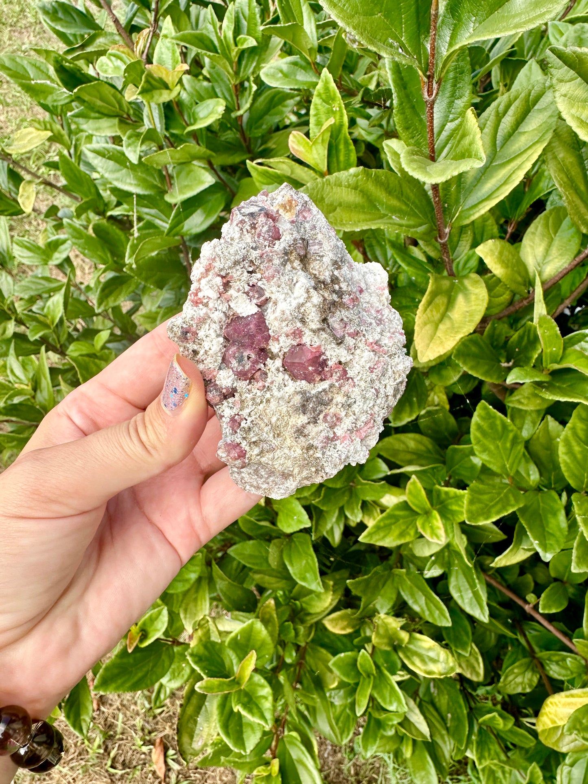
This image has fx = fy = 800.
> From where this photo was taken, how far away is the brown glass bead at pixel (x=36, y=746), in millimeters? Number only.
275
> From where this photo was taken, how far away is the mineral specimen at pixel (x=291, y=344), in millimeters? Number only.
228
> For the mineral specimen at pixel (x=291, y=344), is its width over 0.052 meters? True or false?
True.
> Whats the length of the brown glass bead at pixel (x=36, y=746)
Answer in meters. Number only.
0.018
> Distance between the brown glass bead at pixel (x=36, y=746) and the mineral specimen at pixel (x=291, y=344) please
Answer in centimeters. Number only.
16.8
